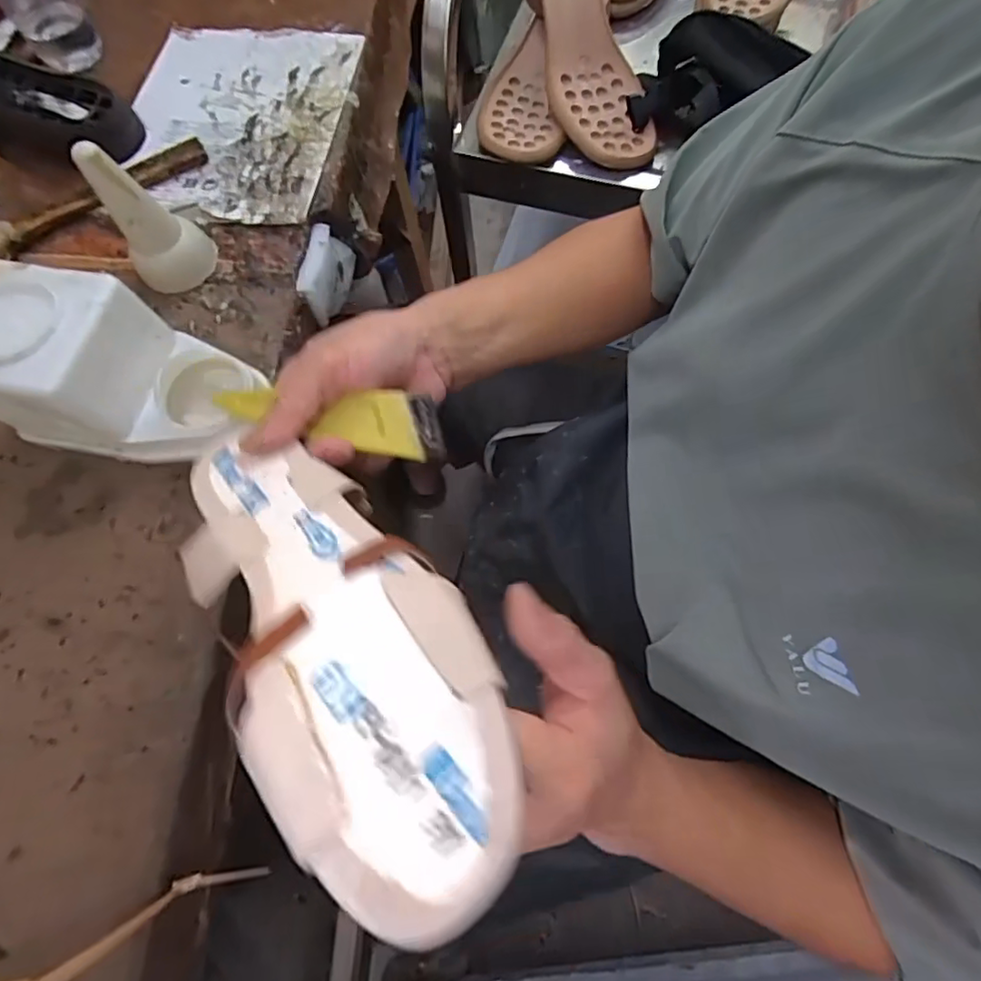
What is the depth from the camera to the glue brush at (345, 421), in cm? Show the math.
Edge pixels: (214, 394), (443, 441)
Physical size across the line of sight ≈ 12.6 cm
Apparent size = √((443 − 214)² + (441 − 394)²) = 234 px
Focal length ≈ 580 px
Distance = focal length × physical size ÷ apparent size = 580 × 12.6 ÷ 234 = 31.2 cm
